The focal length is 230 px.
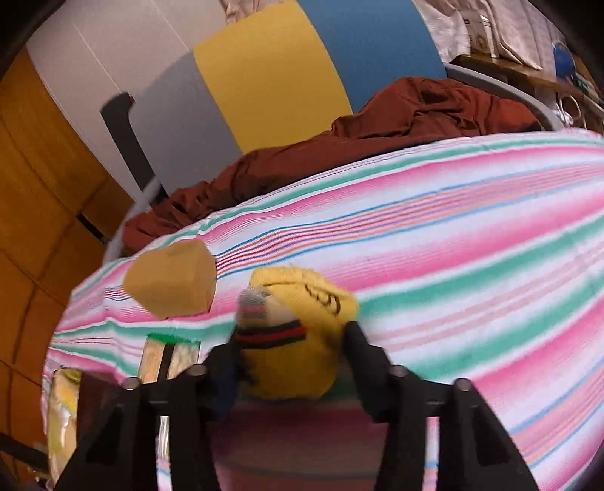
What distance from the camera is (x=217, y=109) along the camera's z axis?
0.592 m

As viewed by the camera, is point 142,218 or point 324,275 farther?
point 142,218

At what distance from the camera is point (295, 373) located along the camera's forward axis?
0.102m

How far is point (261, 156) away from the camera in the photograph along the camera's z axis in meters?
0.253

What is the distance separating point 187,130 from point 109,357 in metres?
0.740

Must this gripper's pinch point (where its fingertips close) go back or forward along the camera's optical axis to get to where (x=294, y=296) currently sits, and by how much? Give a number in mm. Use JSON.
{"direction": "back", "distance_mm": 27}

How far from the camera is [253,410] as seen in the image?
0.379 ft

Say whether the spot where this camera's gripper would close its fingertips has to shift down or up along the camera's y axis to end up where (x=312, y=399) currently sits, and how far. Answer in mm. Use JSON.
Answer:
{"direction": "down", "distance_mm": 36}

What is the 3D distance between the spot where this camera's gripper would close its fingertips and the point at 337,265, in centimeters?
5.1

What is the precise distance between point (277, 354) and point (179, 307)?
12.3 cm

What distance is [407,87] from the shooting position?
0.278m

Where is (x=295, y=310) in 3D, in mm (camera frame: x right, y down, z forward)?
(0, 21, 101)

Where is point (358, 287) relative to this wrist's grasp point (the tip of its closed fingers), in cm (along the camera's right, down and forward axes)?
(3.7, -2.2, 1.0)

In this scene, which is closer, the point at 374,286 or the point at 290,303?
the point at 290,303

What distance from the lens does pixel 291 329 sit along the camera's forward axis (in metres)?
0.101

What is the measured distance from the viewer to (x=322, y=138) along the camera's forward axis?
25.0cm

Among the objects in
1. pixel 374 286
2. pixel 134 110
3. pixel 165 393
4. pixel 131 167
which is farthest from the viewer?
pixel 131 167

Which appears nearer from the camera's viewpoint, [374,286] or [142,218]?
[374,286]

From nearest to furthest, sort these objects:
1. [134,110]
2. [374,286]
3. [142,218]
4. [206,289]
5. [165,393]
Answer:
[165,393] < [374,286] < [206,289] < [142,218] < [134,110]

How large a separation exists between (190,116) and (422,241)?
80.4cm

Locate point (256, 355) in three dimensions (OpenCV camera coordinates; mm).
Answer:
(-19, 42, 100)

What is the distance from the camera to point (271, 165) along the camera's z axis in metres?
0.249

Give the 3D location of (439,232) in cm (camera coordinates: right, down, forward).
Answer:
(9.8, -2.1, 13.6)

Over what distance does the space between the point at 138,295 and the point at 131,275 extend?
2.1 cm

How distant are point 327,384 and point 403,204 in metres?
0.138

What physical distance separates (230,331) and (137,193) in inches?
55.49

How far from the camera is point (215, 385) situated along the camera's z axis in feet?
0.240
